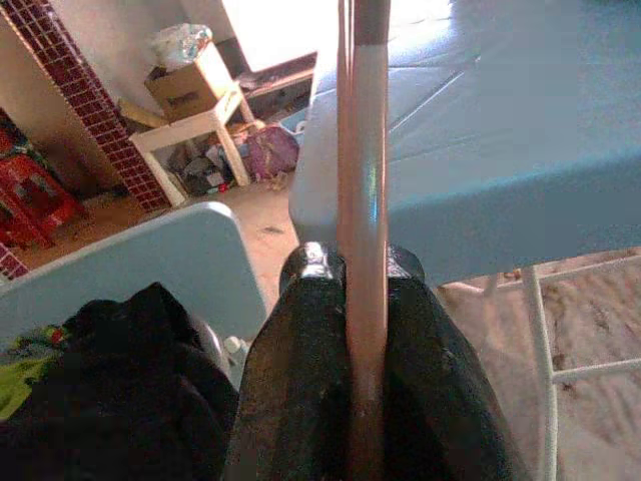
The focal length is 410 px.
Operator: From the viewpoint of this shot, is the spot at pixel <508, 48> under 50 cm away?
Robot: yes
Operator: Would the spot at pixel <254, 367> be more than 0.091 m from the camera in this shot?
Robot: no
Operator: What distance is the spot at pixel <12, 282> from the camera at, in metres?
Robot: Approximately 0.441 m.
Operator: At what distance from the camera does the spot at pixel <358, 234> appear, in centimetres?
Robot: Estimated at 6.8 cm.
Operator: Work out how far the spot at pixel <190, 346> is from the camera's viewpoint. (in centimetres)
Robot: 33.7 cm, roughly.
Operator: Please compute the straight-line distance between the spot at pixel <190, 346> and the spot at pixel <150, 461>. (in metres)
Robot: It's about 0.098 m.
